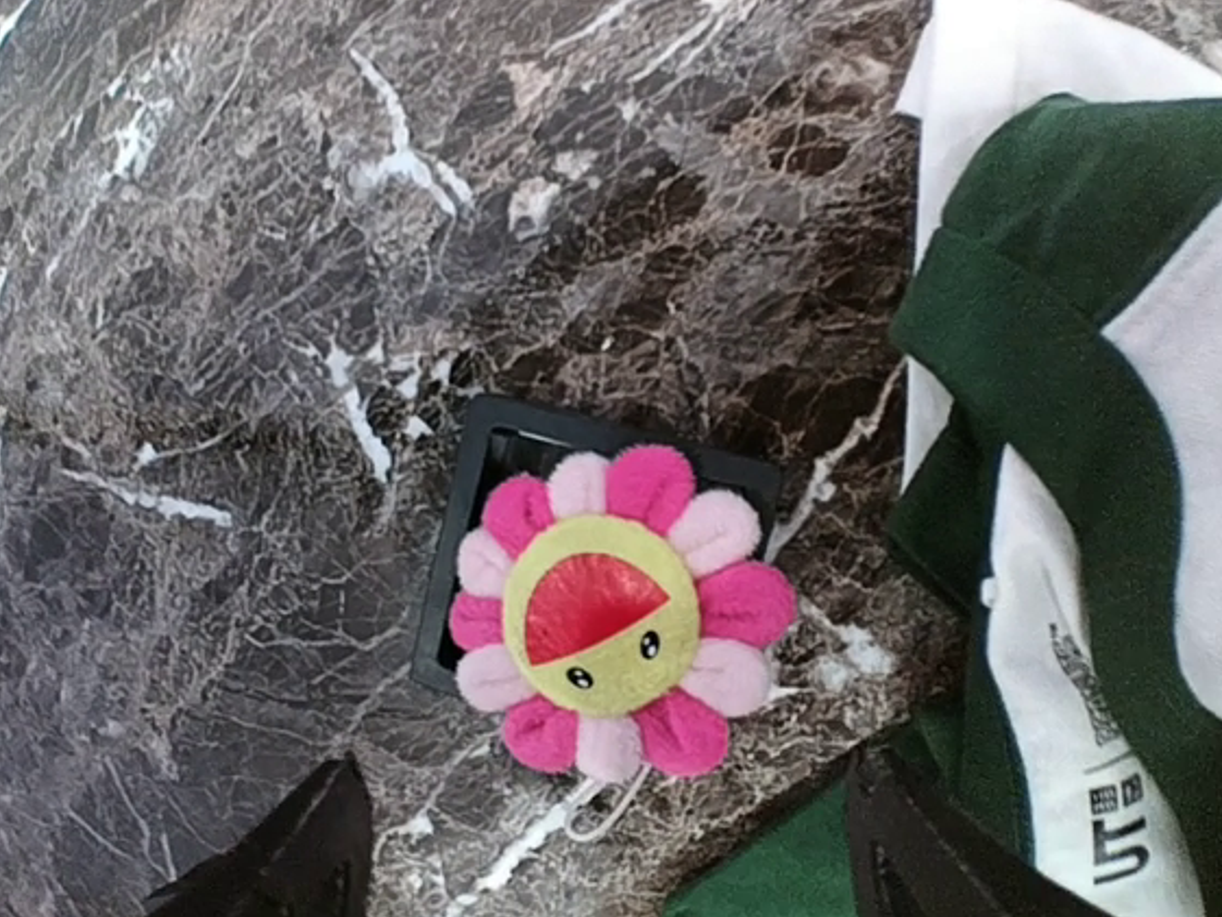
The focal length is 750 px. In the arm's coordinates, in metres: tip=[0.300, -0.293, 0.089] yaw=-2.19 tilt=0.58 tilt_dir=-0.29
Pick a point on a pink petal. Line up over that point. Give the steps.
Pink petal: pixel (746, 600)
Going straight down, the gripper lands at: (645, 712)
Gap right in the image ≈ 0.020 m
Gap up in the image ≈ 0.023 m
Image right, in the arm's axes = (cos(yaw), sin(yaw)) = (cos(-2.19), sin(-2.19)) = (-0.580, -0.814)
Image up, in the arm's axes = (-sin(yaw), cos(yaw)) = (0.814, -0.580)
Move = gap right · image right + gap up · image up = 0.020 · (-0.580, -0.814) + 0.023 · (0.814, -0.580) = (0.007, -0.030) m
Goal = tip + move = (0.300, -0.293) + (0.007, -0.030) = (0.307, -0.323) m
Distance to move = √(0.007² + (-0.030)²) = 0.031 m
Lined up before moving (within 0.02 m)? 0.031 ≥ 0.02, so no
